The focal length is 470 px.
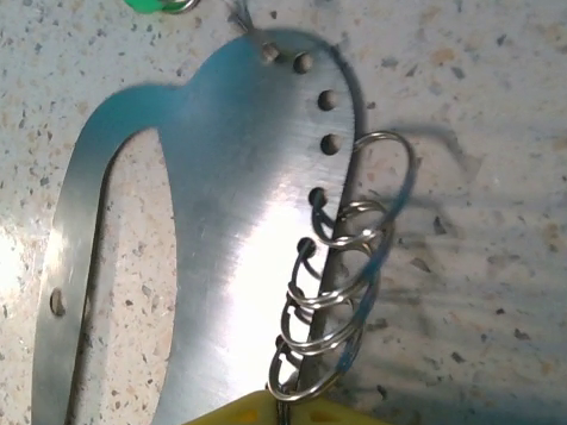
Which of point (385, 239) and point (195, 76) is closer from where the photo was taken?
point (385, 239)

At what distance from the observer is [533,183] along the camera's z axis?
77 mm

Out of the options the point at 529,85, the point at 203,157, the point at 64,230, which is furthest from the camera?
the point at 64,230

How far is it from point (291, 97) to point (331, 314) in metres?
0.045

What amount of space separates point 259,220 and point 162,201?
1.09 inches

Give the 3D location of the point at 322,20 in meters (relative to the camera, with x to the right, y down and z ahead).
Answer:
(0.008, -0.038, 0.094)

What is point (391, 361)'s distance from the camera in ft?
0.284

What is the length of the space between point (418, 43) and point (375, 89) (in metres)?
0.011

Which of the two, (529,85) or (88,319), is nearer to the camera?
(529,85)

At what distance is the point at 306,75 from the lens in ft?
0.315

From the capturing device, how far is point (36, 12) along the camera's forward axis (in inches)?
5.36

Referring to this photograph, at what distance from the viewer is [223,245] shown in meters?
0.105

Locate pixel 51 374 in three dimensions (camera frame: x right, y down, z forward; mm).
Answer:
(-69, 48, 133)

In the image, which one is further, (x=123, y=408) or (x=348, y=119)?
(x=123, y=408)

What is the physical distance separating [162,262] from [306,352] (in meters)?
0.043

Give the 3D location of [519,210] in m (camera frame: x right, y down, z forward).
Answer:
(0.039, 0.000, 0.077)

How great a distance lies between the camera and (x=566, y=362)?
0.074 meters

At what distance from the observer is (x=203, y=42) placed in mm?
108

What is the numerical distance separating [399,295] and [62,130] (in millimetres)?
102

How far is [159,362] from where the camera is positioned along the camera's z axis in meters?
0.114

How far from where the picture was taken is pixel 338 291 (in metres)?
0.091

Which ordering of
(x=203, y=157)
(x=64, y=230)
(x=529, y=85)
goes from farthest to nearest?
1. (x=64, y=230)
2. (x=203, y=157)
3. (x=529, y=85)

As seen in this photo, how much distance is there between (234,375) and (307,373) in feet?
0.062
